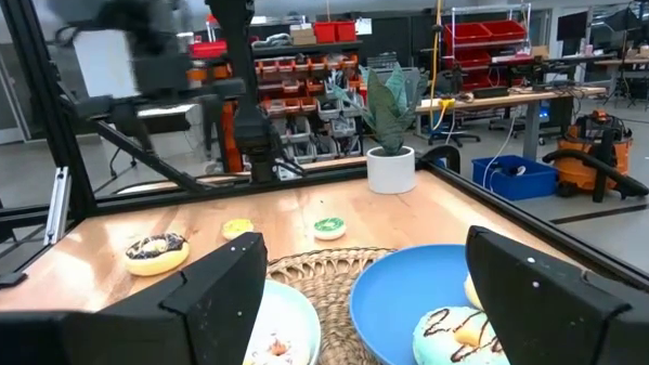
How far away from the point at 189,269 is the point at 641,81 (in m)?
5.902

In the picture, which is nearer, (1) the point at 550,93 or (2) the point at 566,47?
(1) the point at 550,93

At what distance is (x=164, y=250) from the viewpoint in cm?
47.5

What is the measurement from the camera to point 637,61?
13.070 feet

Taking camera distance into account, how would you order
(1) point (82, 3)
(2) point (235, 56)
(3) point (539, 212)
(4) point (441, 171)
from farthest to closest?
1. (3) point (539, 212)
2. (4) point (441, 171)
3. (2) point (235, 56)
4. (1) point (82, 3)

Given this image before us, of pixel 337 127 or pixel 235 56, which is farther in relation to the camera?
pixel 337 127

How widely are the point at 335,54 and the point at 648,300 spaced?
2.258 metres

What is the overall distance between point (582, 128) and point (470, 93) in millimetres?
952

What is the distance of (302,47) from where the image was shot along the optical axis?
2134 millimetres

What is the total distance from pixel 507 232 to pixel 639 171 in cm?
340.3

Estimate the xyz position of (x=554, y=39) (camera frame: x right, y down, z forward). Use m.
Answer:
(2.863, -1.783, 4.240)

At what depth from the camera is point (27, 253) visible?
61.6 cm

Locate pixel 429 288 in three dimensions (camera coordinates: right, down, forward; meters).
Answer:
(0.109, 0.110, 0.360)

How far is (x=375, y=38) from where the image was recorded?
3908mm

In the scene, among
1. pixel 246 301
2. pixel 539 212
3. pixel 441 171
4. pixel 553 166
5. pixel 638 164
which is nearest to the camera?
pixel 246 301

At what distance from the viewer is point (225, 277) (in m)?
0.074

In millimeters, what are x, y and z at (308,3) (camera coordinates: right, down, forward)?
(-192, -2137, 4174)

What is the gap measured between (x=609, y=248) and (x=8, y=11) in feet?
8.228

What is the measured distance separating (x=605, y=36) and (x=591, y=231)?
128.51 inches

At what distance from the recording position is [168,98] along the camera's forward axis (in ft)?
1.342

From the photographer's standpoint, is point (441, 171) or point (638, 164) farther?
point (638, 164)

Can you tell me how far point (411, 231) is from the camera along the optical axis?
51.0 centimetres

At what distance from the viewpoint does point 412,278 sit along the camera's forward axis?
0.372 m
